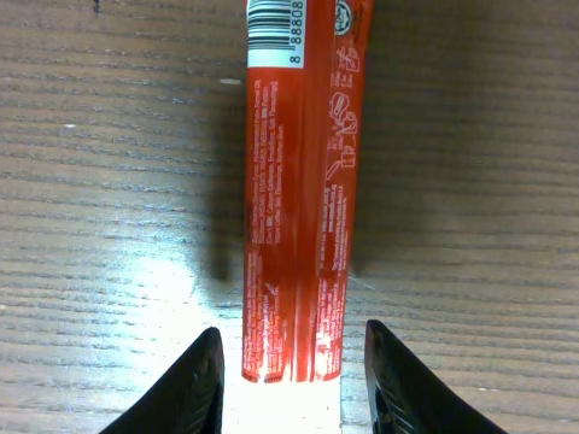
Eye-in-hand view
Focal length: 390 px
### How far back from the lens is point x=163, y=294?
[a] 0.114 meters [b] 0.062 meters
a

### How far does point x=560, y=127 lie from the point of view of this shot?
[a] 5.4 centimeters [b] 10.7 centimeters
b

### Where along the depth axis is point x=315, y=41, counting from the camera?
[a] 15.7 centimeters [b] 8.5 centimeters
b

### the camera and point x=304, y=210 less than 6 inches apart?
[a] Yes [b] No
a

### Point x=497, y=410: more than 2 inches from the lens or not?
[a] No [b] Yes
b

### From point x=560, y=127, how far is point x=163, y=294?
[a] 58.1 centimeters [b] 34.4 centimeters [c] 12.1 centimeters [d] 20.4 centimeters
c

